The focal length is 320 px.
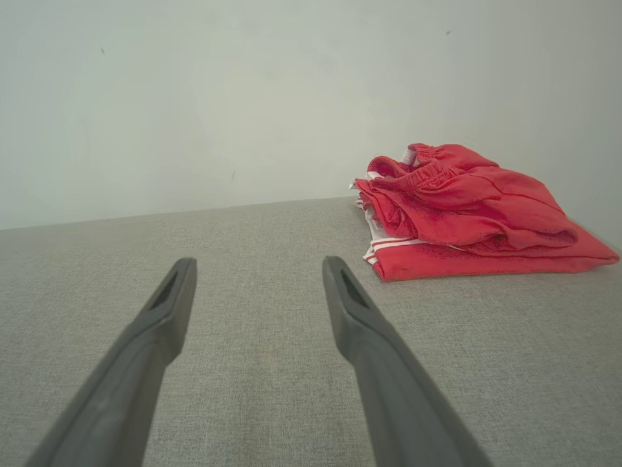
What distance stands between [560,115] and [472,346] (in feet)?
1.798

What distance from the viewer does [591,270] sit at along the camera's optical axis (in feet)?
0.972

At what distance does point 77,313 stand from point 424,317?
285 millimetres

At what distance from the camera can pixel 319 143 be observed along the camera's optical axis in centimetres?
58.3

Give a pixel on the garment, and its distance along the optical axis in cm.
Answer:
(471, 214), 29.7 cm

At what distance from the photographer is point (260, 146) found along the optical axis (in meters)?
0.578

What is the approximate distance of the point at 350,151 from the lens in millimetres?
593

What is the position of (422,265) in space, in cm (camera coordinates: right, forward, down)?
(9.4, 28.1, 2.8)

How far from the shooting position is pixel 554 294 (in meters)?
0.268

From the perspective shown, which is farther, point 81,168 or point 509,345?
point 81,168

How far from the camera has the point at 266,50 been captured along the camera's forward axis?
0.518 meters

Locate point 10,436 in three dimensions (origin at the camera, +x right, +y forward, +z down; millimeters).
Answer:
(-187, 163, 126)

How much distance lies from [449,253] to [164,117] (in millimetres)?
501

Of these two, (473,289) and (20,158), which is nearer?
(473,289)

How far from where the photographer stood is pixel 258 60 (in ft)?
1.714

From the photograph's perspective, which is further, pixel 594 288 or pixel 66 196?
pixel 66 196

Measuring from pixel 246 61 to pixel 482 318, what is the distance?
492mm

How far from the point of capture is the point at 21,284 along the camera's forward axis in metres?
0.283
